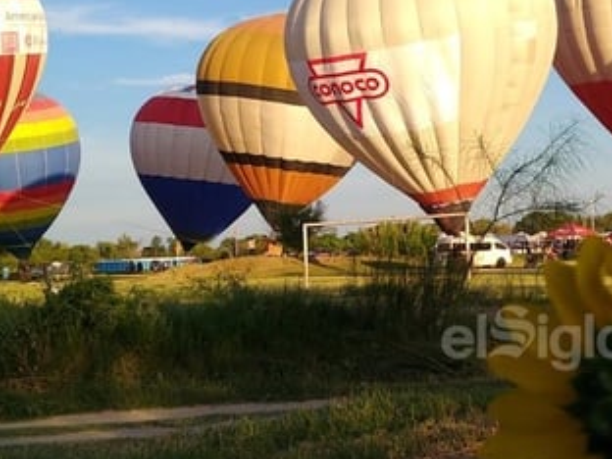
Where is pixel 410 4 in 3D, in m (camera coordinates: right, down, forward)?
(2.34, -5.00, 29.04)

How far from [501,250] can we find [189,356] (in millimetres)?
25485

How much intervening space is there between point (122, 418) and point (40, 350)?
298 centimetres

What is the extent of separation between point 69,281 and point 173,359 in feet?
8.88

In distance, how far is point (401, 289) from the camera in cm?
1562

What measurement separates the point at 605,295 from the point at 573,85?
37985 millimetres

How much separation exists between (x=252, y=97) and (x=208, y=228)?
45.0 feet

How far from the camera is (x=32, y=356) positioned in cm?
1550

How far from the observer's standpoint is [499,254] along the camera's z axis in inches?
1501

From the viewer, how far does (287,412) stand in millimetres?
11557

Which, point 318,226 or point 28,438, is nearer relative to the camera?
point 28,438

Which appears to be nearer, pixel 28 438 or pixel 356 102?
pixel 28 438

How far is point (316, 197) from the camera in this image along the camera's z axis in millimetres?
50715

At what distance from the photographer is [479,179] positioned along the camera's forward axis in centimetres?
2994

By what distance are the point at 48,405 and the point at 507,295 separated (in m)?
5.18

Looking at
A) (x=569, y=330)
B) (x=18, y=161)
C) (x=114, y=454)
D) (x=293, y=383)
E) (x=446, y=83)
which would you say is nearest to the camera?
(x=569, y=330)

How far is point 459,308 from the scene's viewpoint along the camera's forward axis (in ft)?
52.1

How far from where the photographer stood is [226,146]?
49.2m

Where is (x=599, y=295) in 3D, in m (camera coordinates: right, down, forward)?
(0.27, 0.06, 1.17)

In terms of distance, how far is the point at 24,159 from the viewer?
59.3m

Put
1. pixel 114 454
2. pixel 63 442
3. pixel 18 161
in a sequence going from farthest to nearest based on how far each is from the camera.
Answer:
1. pixel 18 161
2. pixel 63 442
3. pixel 114 454

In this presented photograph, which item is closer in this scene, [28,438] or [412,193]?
[28,438]

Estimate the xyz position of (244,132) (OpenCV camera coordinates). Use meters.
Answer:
(-2.21, -3.53, 48.02)
